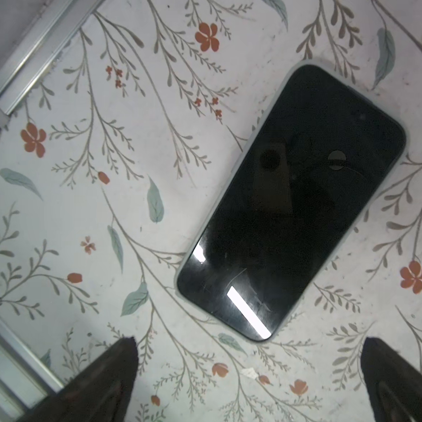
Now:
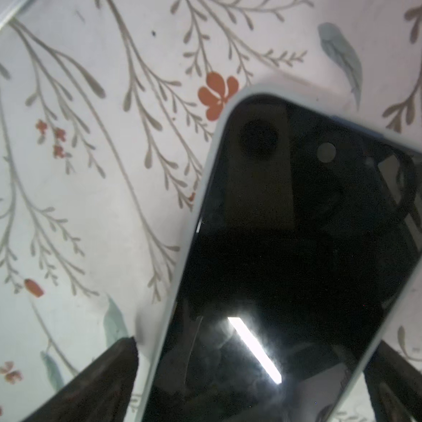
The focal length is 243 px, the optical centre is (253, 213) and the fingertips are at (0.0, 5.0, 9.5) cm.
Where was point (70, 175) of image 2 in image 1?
[125, 97]
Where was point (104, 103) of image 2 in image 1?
[143, 50]
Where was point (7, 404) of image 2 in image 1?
[85, 272]
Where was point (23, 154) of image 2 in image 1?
[98, 88]
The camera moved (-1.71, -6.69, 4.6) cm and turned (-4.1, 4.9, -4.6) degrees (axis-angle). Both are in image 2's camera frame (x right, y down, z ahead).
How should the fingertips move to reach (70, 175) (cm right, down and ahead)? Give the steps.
Same point in image 1: (125, 97)
Lens distortion: small, but non-square pixels can throw off triangulation
Depth by eye ≈ 8.4 cm
Right of the camera = (x - centre x) * depth / focal length = (70 - 253) * 8.4 / 243 = -6.3 cm
Down from the camera = (y - centre y) * depth / focal length = (175 - 213) * 8.4 / 243 = -1.3 cm
From the fingertips = (right, down, depth) - fingertips = (-6.3, -1.3, 8.4) - (0.0, 5.0, 9.5) = (-6.3, -6.3, -1.1) cm
If I closed now, would that point be between the fingertips? no
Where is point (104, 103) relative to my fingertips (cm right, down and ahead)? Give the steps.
Same point in image 1: (143, 50)
Lens distortion: small, but non-square pixels can throw off triangulation
Depth by eye ≈ 7.8 cm
Right of the camera ≈ -4.8 cm
Down from the camera ≈ -3.3 cm
From the fingertips = (right, down, depth) - fingertips = (-4.8, -3.3, 7.8) - (0.0, 5.0, 9.5) = (-4.8, -8.3, -1.7) cm
If I closed now, would that point be between the fingertips? no
